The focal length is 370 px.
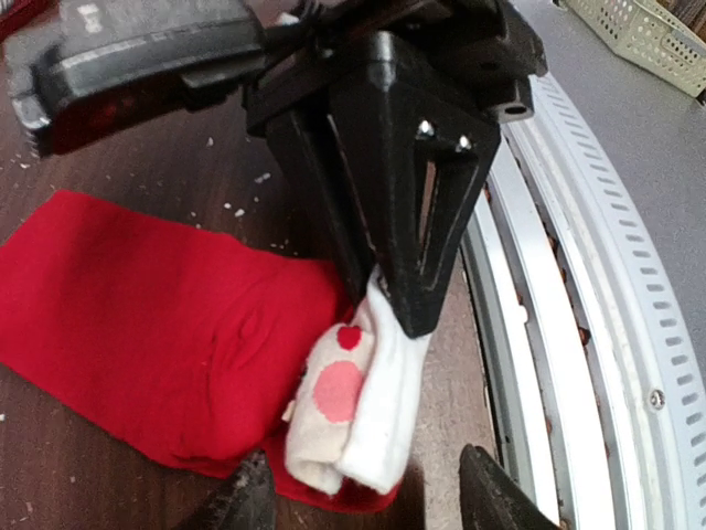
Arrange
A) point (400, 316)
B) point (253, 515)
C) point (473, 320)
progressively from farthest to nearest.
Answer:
1. point (473, 320)
2. point (400, 316)
3. point (253, 515)

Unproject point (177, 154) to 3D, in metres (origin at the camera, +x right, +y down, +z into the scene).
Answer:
(-0.096, -0.063, 0.168)

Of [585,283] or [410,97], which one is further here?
[585,283]

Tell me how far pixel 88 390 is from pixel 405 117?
13.7cm

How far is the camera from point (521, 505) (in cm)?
6.2

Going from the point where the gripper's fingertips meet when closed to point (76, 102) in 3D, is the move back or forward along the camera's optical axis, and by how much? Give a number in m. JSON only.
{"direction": "back", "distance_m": 0.050}

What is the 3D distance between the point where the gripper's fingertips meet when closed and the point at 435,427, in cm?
3.8

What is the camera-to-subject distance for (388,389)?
89mm

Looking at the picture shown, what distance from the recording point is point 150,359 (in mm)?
112

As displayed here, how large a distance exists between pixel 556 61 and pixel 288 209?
313mm

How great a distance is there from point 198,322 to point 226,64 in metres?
0.087

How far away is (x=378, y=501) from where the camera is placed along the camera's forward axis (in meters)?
0.104

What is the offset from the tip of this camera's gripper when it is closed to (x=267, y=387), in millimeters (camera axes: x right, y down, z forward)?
(-30, -18, 15)

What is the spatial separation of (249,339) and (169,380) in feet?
0.104

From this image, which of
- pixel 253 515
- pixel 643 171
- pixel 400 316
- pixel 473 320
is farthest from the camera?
pixel 643 171

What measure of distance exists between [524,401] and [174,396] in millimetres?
128

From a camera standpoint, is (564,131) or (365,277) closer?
(365,277)

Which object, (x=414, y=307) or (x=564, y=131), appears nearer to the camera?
(x=414, y=307)

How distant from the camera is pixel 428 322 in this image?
116 millimetres

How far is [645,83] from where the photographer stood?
0.330m

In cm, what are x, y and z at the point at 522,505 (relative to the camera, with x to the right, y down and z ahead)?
(3.3, 4.7, 6.2)

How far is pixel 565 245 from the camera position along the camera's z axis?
172mm

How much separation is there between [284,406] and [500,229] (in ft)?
0.417

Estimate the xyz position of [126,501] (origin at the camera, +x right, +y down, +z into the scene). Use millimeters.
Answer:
(-81, 78, 93)

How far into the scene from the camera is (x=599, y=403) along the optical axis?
13.4 cm

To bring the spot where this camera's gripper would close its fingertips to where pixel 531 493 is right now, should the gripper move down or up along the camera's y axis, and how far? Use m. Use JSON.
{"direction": "down", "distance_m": 0.030}

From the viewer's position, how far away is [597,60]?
32.4cm
